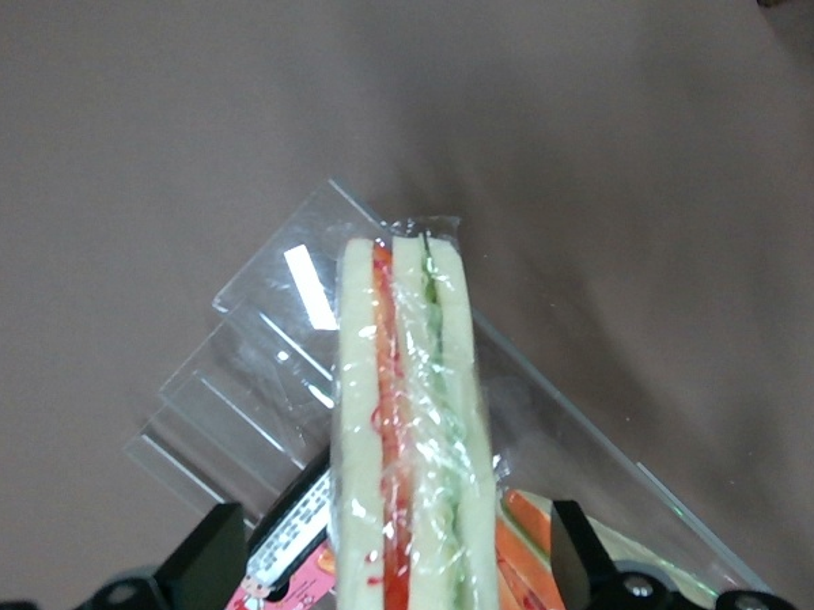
Question: In gripper coordinates, how is the sandwich near (409, 463) offset from the fingertips? (in metres) Count right and down and forward as positive.
Answer: [0.001, -0.008, 0.013]

